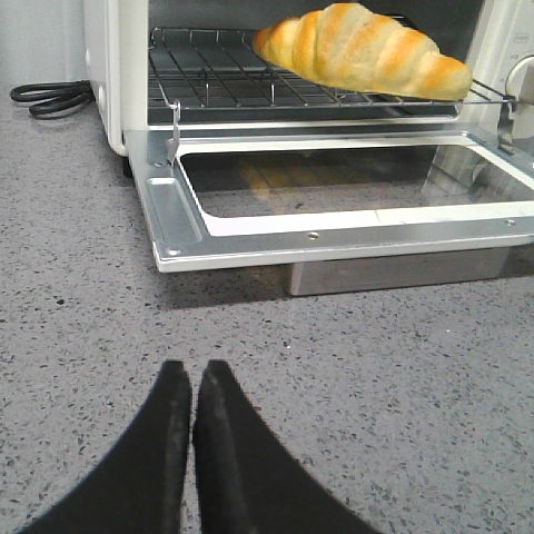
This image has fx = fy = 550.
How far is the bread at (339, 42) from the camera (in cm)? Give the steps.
True size ≈ 14.7 cm
Edge pixels: (265, 27), (469, 71)
Apparent size = √((469 − 265)² + (71 − 27)²) = 209 px
Depth = focal length × true size / apparent size = 550 × 14.7 / 209 = 38.7 cm
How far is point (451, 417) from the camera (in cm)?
23.5
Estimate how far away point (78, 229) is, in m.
0.355
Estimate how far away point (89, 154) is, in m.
0.463
